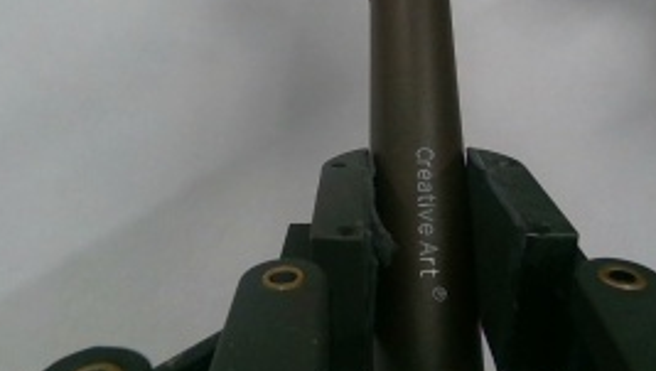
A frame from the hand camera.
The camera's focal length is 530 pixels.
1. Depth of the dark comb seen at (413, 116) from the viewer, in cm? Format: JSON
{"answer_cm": 9.3}
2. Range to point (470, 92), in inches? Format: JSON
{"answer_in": 8.7}
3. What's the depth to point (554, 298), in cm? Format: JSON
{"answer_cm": 7.2}
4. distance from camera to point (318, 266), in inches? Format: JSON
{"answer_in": 2.9}
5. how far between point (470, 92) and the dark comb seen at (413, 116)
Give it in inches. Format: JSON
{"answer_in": 5.5}
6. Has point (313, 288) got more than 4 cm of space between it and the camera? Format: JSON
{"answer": true}
